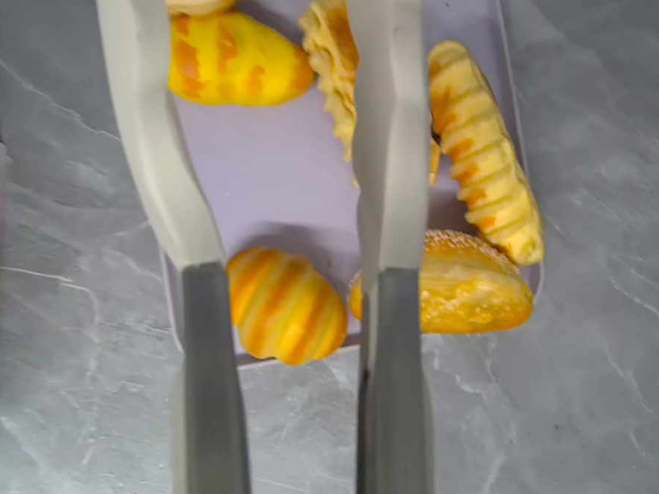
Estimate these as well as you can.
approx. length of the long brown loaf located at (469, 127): 5.6 in
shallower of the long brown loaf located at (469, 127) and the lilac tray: the long brown loaf
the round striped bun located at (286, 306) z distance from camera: 12.2 in
